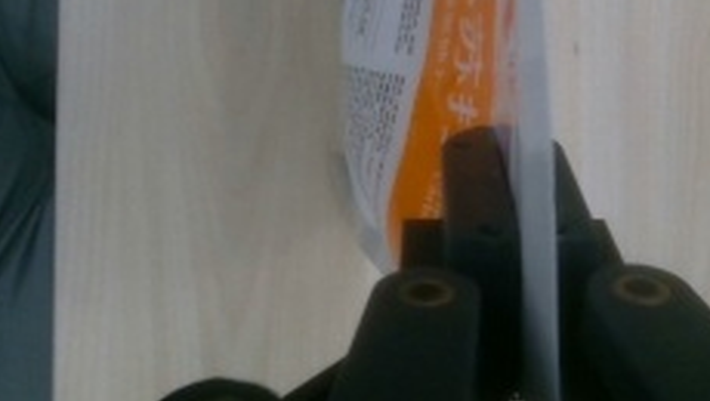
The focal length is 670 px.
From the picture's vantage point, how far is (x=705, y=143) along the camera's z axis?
0.249 metres

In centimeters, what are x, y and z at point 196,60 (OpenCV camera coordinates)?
(-5.7, -5.1, 24.8)

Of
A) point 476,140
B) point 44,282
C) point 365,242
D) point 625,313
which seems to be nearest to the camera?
point 625,313

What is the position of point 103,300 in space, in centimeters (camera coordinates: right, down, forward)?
(-8.8, 3.5, 25.5)

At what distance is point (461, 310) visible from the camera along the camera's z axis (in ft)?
0.228

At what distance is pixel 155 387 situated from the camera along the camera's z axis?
258 millimetres

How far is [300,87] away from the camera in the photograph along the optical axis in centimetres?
24.9

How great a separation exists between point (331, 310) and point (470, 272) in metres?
0.179

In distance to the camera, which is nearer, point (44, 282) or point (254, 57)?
point (254, 57)

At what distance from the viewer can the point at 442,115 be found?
133mm

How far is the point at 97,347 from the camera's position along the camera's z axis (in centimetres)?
25.6

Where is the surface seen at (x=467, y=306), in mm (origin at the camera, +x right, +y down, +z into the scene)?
(12, 11, 70)

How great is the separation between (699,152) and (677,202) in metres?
0.021

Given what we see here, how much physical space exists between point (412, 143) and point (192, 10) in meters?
0.126

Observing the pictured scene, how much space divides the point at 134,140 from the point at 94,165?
0.016m

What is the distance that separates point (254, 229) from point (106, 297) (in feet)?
0.187

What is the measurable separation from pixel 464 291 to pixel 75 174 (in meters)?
0.211

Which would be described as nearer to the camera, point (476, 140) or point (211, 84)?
point (476, 140)

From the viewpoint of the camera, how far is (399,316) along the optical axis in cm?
6.9

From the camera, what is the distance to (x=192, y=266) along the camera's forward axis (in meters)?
0.254

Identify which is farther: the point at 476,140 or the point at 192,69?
the point at 192,69

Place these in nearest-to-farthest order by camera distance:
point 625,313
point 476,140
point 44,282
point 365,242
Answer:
1. point 625,313
2. point 476,140
3. point 365,242
4. point 44,282

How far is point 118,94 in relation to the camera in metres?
0.249
